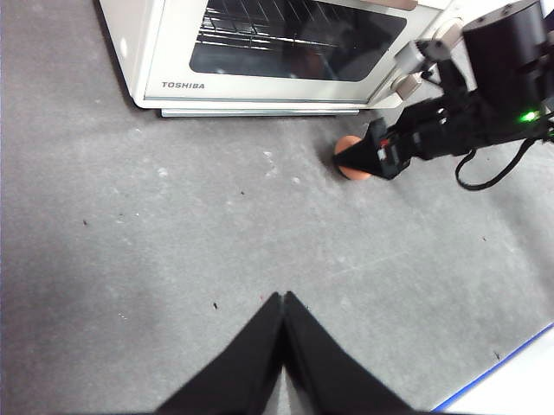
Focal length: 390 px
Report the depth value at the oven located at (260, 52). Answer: ~0.371 meters
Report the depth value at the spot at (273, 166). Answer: ~0.440 meters
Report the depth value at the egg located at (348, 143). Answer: ~0.470 meters
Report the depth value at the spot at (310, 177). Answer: ~0.456 meters
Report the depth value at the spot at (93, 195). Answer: ~0.332 meters
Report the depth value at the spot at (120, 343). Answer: ~0.283 meters
